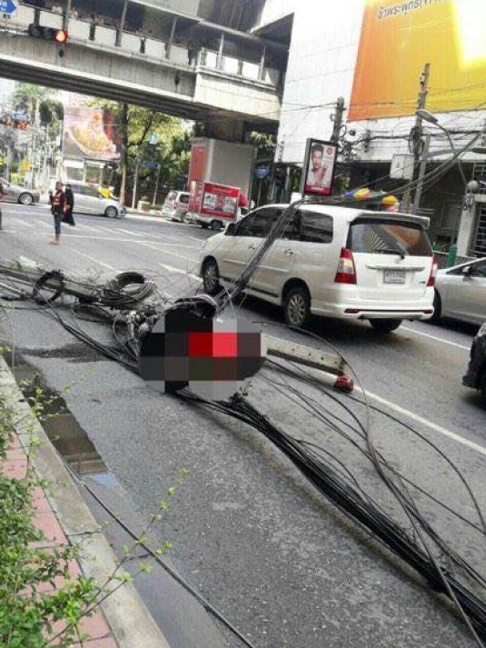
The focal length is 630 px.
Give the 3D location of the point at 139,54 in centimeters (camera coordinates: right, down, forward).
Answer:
(-504, -1310, 3064)

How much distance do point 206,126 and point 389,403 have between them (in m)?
36.8

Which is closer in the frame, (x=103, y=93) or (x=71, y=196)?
(x=71, y=196)

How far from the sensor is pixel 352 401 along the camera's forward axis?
6.22 metres

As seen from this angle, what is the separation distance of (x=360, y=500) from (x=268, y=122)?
36.4 metres

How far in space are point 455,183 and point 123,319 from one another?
20389mm

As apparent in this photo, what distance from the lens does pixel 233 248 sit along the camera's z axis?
10620 millimetres

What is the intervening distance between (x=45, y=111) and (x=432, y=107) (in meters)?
59.0

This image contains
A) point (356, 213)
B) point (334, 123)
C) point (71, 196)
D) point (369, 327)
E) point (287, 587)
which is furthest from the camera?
point (334, 123)

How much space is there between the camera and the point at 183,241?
23.4 metres

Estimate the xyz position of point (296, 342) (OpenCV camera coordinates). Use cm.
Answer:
(71, 24, 839)

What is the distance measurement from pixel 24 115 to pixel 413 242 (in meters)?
55.6

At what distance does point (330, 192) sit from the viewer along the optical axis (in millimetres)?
25637

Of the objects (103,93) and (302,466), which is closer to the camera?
(302,466)

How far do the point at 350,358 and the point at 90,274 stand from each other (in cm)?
518

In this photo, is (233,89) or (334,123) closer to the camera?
(334,123)

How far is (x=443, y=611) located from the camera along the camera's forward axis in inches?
124

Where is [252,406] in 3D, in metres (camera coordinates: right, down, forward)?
(0.09, 0.70, 5.37)

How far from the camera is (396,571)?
3446mm

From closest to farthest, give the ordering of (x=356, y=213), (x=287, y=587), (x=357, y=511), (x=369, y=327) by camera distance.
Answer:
(x=287, y=587) < (x=357, y=511) < (x=356, y=213) < (x=369, y=327)

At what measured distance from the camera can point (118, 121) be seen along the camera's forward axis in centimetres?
5066

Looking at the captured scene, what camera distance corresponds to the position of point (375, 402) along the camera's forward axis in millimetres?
6286

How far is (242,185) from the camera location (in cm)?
4024
